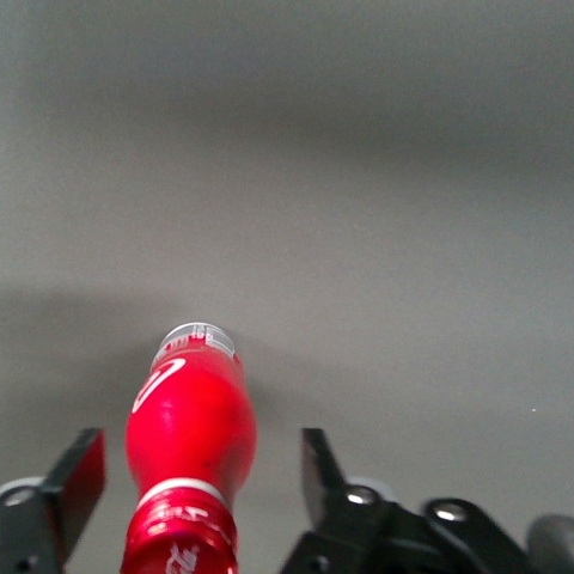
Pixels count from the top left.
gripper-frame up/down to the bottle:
Up: 0.3 in
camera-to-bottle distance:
5.8 in
